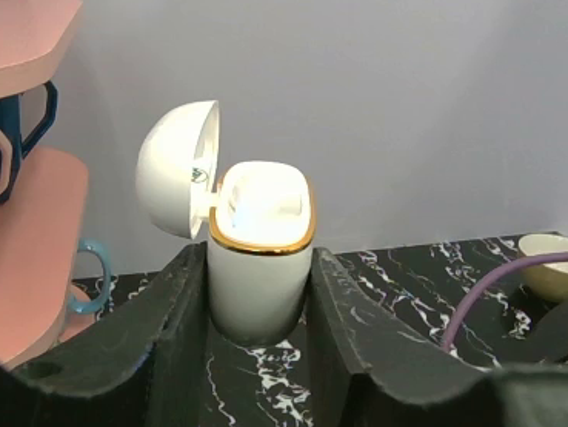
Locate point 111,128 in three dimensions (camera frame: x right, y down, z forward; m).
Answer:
(-0.205, -0.101, 0.701)

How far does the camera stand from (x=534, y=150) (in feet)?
3.137

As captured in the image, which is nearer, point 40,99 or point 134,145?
point 40,99

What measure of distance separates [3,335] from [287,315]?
0.289 metres

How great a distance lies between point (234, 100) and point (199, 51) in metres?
0.078

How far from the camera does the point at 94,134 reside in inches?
27.46

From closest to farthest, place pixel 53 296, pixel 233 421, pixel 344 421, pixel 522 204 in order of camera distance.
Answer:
pixel 344 421
pixel 53 296
pixel 233 421
pixel 522 204

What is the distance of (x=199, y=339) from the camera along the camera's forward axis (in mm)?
115

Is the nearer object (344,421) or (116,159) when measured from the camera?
(344,421)

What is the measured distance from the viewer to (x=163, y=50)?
26.82 inches

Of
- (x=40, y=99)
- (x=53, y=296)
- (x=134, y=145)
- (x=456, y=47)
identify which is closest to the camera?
(x=53, y=296)

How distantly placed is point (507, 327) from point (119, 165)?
52.3cm

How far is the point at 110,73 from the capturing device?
2.203 feet

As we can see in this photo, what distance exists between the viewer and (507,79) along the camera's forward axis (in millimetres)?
873

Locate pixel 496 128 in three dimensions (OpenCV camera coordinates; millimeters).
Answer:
(320, -128, 909)

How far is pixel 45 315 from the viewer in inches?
14.89

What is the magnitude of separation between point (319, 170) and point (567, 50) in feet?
1.372

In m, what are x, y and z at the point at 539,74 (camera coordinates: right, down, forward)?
(0.379, -0.206, 0.890)

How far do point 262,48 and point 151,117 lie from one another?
0.520 ft

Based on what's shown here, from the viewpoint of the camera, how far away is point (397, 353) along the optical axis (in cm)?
8.2

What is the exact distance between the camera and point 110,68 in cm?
66.9

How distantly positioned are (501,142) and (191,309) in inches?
35.44

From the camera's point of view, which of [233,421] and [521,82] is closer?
[233,421]
